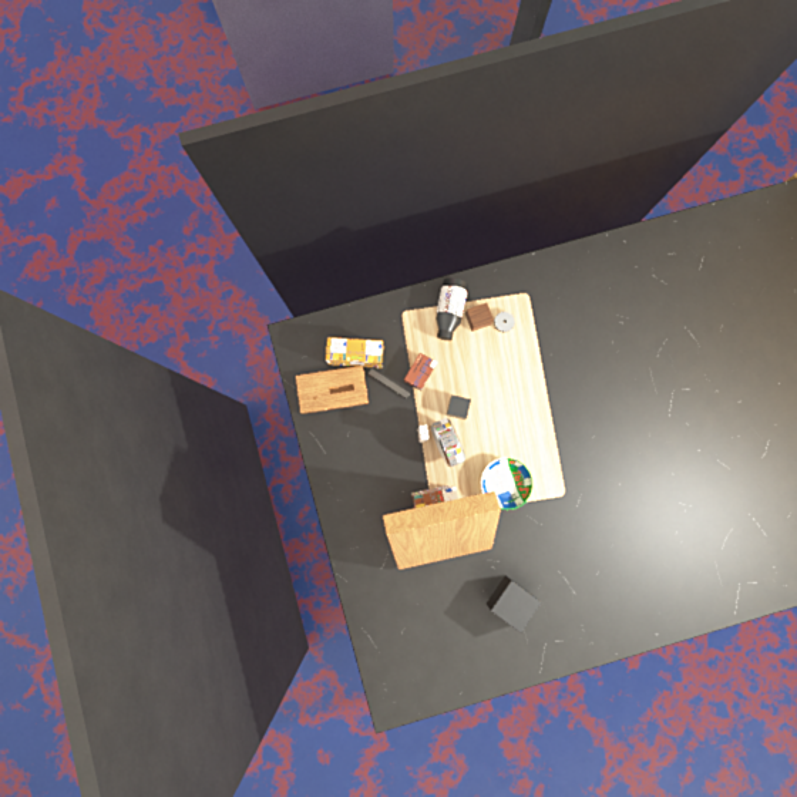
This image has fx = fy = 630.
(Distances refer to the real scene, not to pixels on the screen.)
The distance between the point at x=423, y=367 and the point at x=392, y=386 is 0.07 metres.
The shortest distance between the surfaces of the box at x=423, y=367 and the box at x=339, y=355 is 0.05 metres.
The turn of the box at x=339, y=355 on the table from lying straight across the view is 4 deg.
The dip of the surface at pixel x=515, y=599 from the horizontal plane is 0 deg.
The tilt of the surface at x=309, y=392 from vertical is 88 deg.
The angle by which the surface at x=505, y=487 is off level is 0 deg.
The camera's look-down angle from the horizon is 83 deg.
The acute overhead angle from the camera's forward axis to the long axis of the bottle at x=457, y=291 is 11 deg.
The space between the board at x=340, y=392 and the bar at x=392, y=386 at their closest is 0.01 metres.
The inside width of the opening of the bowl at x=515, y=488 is 0.09 metres.
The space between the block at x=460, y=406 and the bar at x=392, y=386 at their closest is 0.07 metres.
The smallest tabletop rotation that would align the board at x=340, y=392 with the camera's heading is 80 deg.
